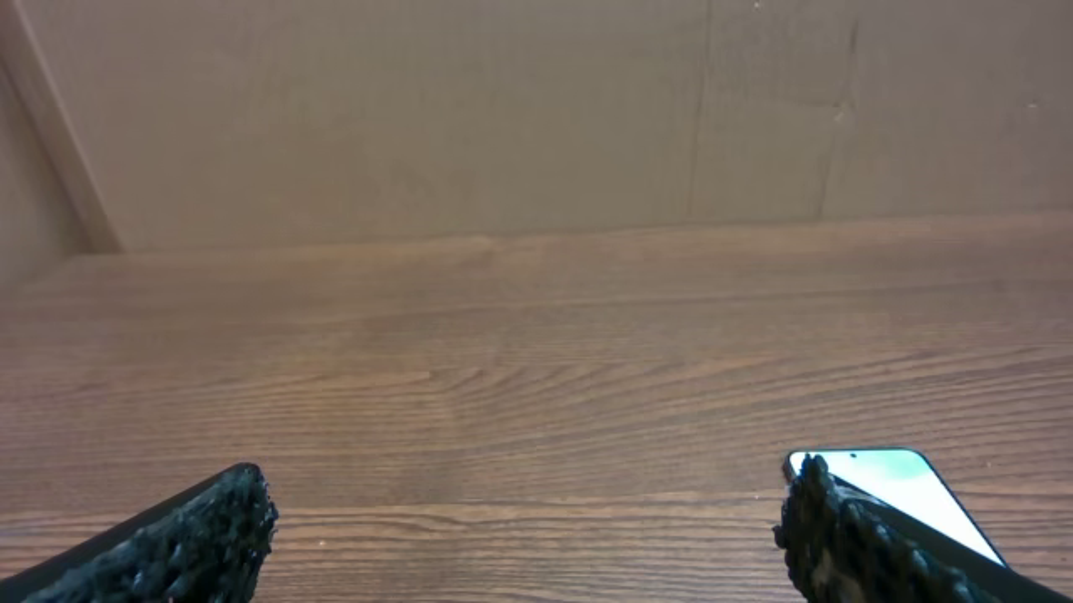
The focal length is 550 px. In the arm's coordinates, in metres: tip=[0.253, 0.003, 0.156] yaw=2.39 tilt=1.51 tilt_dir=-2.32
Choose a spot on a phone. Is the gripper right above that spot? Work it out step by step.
Phone: pixel (892, 474)
Going straight down, the gripper lands: below the picture
Offset right in the picture ≈ 0.184 m
Offset up in the picture ≈ 0.142 m
Picture right, in the arm's axes = (cos(yaw), sin(yaw)) = (cos(2.39), sin(2.39)) = (-0.731, 0.683)
Picture up, in the arm's axes = (-sin(yaw), cos(yaw)) = (-0.683, -0.731)
Move = offset right × picture right + offset up × picture up = 0.184 × (-0.731, 0.683) + 0.142 × (-0.683, -0.731) = (-0.231, 0.022) m
Goal = tip + move = (0.253, 0.003) + (-0.231, 0.022) = (0.022, 0.025) m
Distance to move = √((-0.231)² + 0.022²) = 0.232 m
Lined up (within 0.02 m)? 0.232 ≥ 0.02, so no
